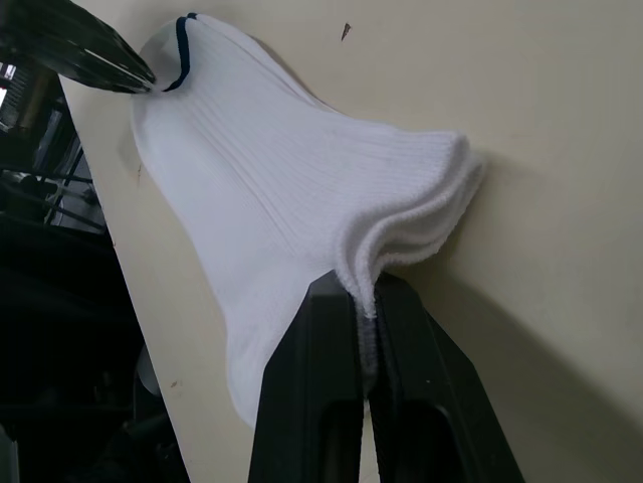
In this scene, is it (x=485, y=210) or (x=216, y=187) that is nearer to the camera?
(x=485, y=210)

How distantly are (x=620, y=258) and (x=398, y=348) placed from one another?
0.056 metres

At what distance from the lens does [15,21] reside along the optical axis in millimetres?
180

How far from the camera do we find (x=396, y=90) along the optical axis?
12.8 centimetres

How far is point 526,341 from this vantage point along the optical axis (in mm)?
90

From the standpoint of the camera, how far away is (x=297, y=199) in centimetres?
13.0

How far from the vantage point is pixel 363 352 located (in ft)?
0.232

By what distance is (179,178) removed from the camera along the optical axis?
19.2cm

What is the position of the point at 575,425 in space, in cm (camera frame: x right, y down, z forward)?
(5.3, 3.9, 8.2)

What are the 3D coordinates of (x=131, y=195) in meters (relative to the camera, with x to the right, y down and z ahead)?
(-0.121, -0.028, 0.249)

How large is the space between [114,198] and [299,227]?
0.637 feet

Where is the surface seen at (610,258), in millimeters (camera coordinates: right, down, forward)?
(62, 4, 84)

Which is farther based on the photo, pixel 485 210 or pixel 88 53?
pixel 88 53

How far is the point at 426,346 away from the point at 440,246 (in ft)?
0.131

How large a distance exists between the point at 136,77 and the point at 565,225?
0.197 m

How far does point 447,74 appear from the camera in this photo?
116mm

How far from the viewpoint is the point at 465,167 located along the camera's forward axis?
0.092 meters

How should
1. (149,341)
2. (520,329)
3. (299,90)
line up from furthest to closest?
(149,341) → (299,90) → (520,329)

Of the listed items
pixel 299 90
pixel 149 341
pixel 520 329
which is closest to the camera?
pixel 520 329

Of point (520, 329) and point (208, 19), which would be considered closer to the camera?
point (520, 329)

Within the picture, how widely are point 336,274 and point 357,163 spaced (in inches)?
1.77

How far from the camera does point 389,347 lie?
6.6cm

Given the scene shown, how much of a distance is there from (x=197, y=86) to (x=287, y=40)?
0.053m
